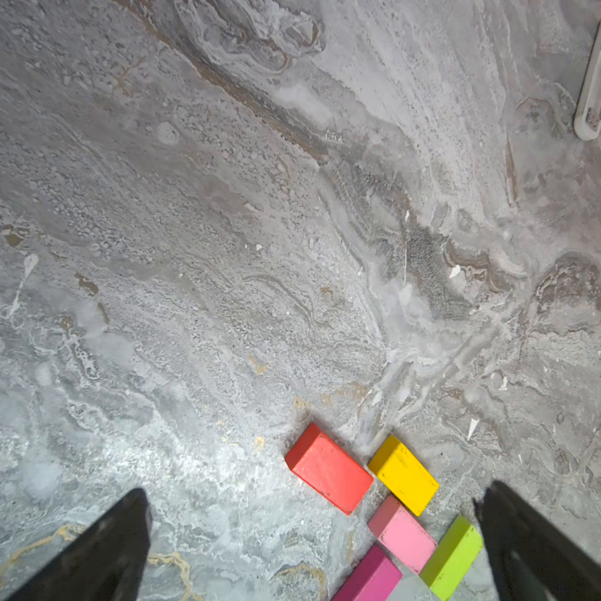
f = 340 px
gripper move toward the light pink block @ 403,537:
66 millimeters right, then 173 millimeters down, then 92 millimeters forward
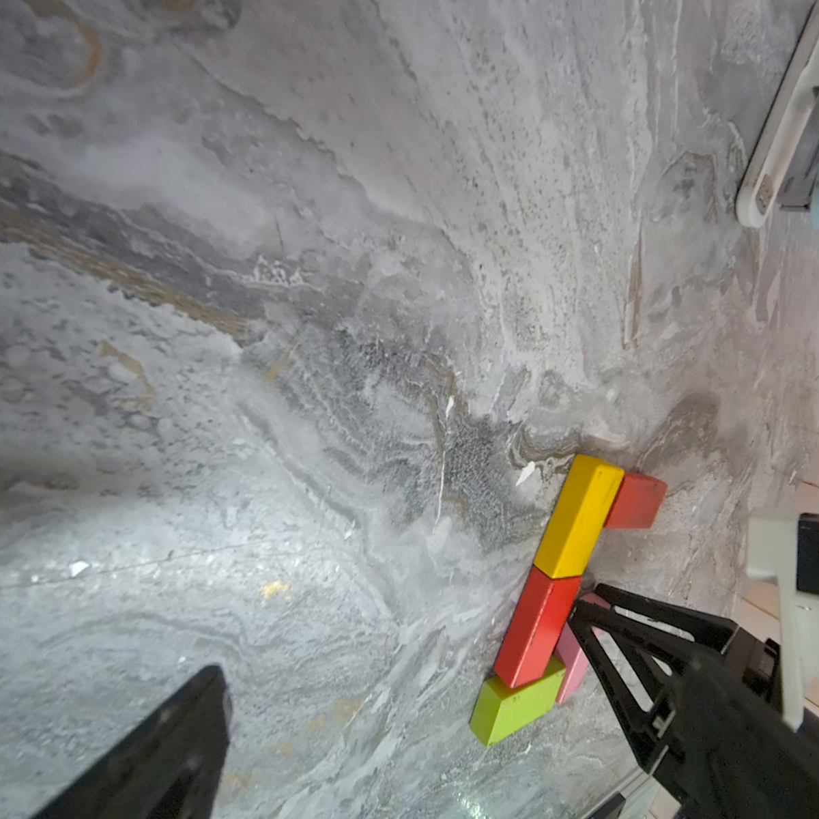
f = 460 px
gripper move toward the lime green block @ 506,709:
27 millimeters right, then 149 millimeters down, then 89 millimeters forward
